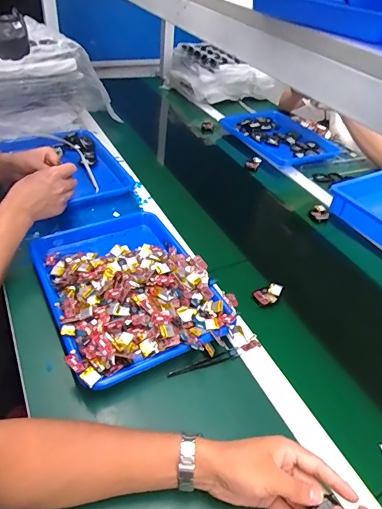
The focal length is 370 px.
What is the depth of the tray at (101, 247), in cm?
62.9
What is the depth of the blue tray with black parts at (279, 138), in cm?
116.0
